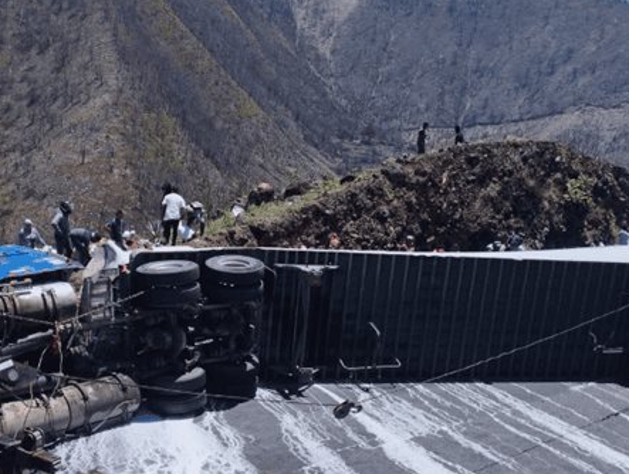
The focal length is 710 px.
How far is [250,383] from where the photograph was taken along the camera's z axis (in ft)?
35.0

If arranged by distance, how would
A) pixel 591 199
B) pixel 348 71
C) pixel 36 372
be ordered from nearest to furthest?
pixel 36 372 → pixel 591 199 → pixel 348 71

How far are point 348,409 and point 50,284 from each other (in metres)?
4.36

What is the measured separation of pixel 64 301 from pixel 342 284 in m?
4.56

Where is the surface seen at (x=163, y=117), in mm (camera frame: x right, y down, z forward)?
(-7997, -6333, 37801)

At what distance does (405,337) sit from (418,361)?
0.50m

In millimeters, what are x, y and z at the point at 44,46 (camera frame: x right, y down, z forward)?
(-15491, -10947, 40626)

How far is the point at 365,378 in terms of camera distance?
11955mm

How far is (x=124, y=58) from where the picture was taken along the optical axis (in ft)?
130

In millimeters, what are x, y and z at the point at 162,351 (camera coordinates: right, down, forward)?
(-2167, 1629, 9946)

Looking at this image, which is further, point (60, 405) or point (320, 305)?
point (320, 305)

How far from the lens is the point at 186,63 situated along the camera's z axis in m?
44.5

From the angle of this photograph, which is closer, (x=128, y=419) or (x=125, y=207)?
(x=128, y=419)

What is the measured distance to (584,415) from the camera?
38.7 ft

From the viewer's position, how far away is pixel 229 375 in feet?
34.5

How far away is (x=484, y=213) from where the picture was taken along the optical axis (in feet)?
77.5

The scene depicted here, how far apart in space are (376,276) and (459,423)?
8.81ft

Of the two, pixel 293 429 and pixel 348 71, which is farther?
pixel 348 71

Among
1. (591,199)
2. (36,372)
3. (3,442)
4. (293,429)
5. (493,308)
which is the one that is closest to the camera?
(3,442)

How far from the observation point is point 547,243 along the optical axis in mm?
25229

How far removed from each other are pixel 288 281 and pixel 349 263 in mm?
1081

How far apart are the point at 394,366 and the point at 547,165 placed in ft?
52.3

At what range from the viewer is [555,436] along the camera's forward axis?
10.9m
